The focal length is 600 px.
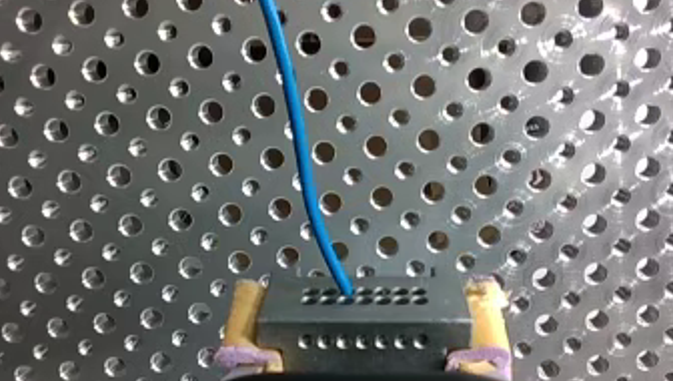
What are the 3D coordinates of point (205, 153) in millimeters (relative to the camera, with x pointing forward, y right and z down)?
(229, -49, -14)

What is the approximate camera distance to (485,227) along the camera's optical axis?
22.8 centimetres

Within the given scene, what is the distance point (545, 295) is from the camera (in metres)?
0.23

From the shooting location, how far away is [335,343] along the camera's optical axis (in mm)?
111

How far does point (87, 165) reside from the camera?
23.4 centimetres

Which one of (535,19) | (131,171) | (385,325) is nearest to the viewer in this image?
(385,325)

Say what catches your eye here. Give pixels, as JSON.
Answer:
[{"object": "connector", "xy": [363, 317]}]

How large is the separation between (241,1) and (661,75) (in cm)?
14.8

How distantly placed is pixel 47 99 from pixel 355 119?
11.4 cm

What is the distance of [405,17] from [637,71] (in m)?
0.08

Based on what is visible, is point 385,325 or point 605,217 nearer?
point 385,325

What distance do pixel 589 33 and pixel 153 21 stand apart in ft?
0.50

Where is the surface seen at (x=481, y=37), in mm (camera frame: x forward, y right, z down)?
(210, 50, -53)

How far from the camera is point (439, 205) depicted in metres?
0.22

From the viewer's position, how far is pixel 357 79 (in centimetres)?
21.7

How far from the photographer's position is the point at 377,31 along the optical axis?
213mm

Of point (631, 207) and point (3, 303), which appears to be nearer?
point (631, 207)

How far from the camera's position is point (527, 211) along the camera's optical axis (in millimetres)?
221
